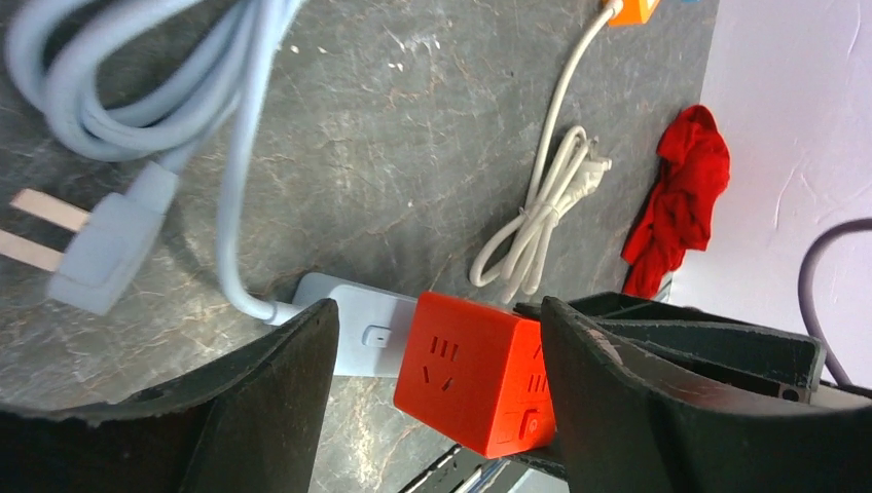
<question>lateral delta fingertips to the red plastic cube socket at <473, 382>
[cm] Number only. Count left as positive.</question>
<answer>-1.5</answer>
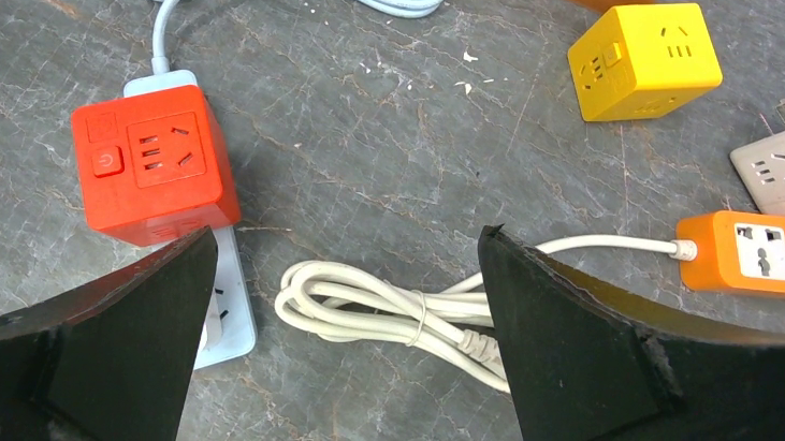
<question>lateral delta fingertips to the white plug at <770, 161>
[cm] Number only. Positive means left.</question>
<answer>-28.2</answer>
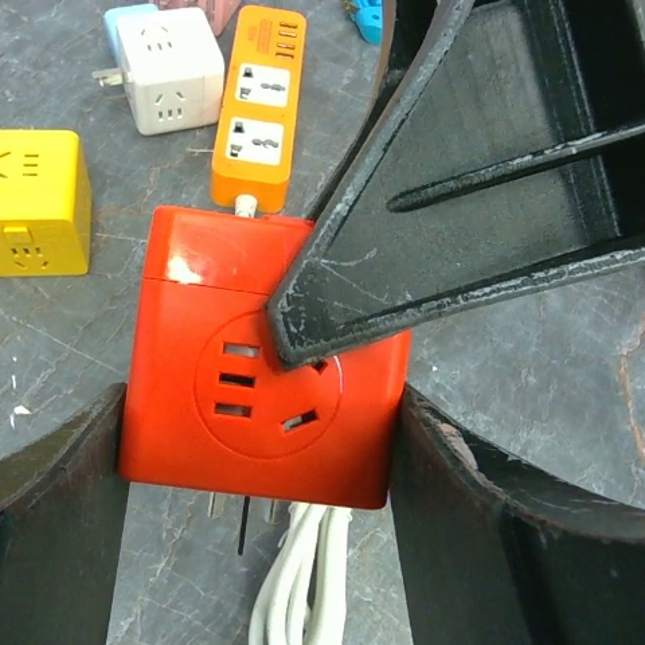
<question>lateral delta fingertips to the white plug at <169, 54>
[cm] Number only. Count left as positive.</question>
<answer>5.7</answer>
